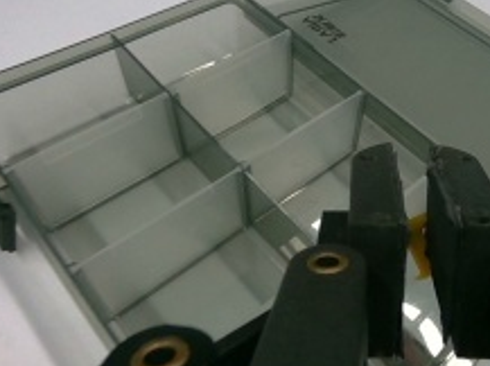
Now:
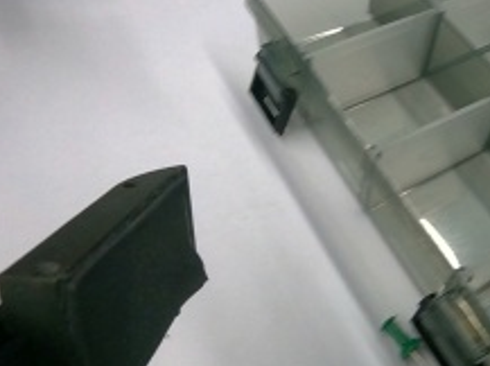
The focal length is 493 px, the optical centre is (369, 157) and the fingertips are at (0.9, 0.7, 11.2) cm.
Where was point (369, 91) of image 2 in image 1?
[119, 184]
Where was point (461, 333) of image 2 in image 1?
out of view
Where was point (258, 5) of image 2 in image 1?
out of view
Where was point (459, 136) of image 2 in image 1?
[205, 220]
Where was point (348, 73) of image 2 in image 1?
[80, 173]
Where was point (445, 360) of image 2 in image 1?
out of view
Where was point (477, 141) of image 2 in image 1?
[234, 218]
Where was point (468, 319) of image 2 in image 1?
out of view
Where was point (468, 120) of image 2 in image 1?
[206, 204]
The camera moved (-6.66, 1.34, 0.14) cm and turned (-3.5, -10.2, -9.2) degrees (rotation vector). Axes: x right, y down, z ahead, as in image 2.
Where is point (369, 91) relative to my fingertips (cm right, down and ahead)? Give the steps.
In image 1: (119, 184)
Lens distortion: small
With the camera's turn undone = (119, 184) rotated by (3.5, 10.2, 9.2) degrees = (222, 122)
Disparity in x = 222 − 369 = -147 px
Pixels from centre = 222 − 369 = -147 px
Depth = (focal length × move right − pixels from centre × move ahead) ÷ disparity = (493 × (-6.66) − (-147) × 0.14) ÷ (-147) = (-3283.38 − (-20.58)) ÷ (-147) = -3262.8 ÷ (-147) = 22.2 cm
Right of the camera = (x − centre x) × depth ÷ focal length = (369 − 369) × 22.2 ÷ 493 = 0.0 cm
Down from the camera = (y − centre y) × depth ÷ focal length = (91 − 157) × 22.2 ÷ 493 = -3.0 cm
From the fingertips = (right, down, depth) − fingertips = (0.0, -3.0, 22.2) − (0.9, 0.7, 11.2) = (-0.9, -3.7, 11.0) cm
Between the fingers? no
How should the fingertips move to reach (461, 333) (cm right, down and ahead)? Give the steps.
In image 1: out of view, so can't triangulate
Depth ≈ 14.1 cm
Right of the camera = (x − centre x) × depth ÷ focal length = (461 − 369) × 14.1 ÷ 493 = 2.6 cm
Down from the camera = (y − centre y) × depth ÷ focal length = (333 − 157) × 14.1 ÷ 493 = 5.0 cm
From the fingertips = (right, down, depth) − fingertips = (2.6, 5.0, 14.1) − (0.9, 0.7, 11.2) = (1.7, 4.3, 2.9) cm
Between the fingers? no
